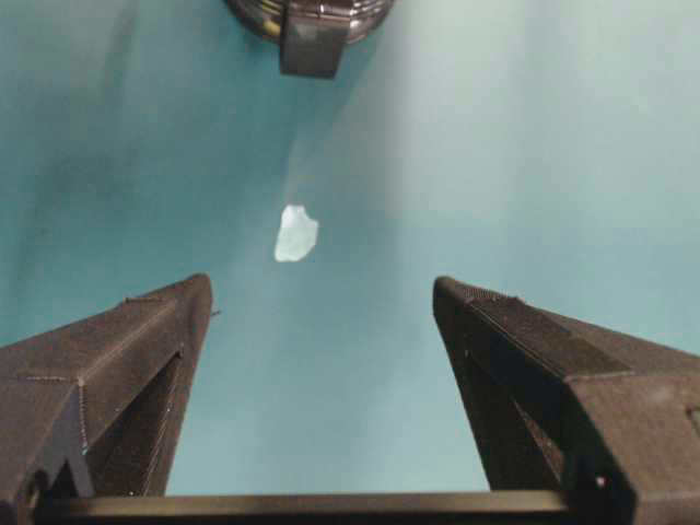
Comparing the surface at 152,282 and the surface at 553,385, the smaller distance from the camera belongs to the surface at 553,385.
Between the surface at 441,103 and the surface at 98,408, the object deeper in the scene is the surface at 441,103.
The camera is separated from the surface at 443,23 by 244 mm.
